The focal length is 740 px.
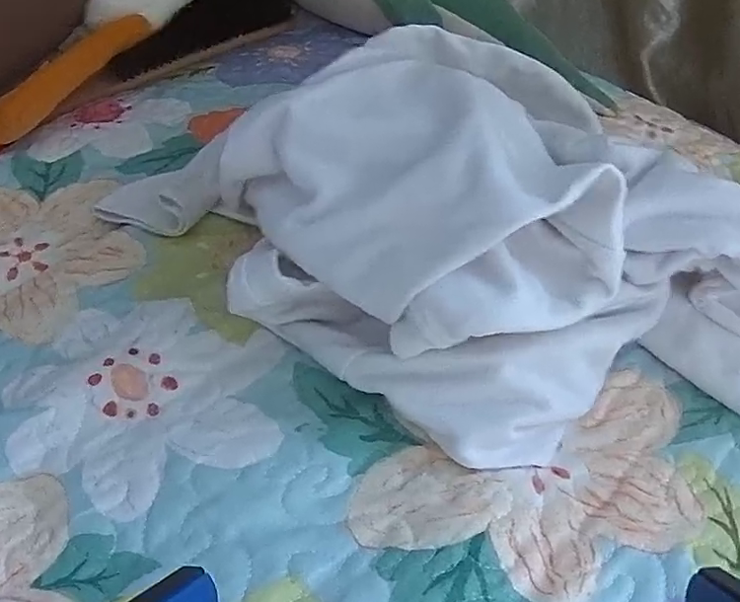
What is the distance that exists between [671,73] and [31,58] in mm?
695

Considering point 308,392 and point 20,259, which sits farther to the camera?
point 20,259

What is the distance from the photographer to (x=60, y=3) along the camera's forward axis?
542 mm

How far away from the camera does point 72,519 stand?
311 millimetres

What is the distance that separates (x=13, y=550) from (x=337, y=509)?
6.06 inches

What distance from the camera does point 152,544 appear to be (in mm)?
303

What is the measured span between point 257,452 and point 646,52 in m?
0.720

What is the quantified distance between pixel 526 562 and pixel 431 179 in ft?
0.559

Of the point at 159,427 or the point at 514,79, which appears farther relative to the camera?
the point at 514,79

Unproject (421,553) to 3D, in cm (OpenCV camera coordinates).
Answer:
(2.1, 10.4, 29.2)

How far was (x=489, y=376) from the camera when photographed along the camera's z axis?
32.5 centimetres

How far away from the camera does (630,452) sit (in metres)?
0.332

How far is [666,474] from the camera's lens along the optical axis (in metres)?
0.320

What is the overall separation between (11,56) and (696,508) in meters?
0.583

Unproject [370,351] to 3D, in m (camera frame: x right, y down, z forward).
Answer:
(0.000, 0.024, 0.353)

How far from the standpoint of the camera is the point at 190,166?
480 mm

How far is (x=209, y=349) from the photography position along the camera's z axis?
389 mm

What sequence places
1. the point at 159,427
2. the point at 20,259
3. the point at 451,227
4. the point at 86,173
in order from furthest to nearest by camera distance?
the point at 86,173, the point at 20,259, the point at 159,427, the point at 451,227

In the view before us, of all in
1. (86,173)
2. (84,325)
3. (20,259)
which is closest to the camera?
(84,325)

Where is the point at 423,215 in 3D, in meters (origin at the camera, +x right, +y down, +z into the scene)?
(0.023, -0.038, 0.322)

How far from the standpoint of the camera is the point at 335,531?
0.305m

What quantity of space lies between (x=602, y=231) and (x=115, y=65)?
0.463m

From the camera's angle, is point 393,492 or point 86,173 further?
point 86,173
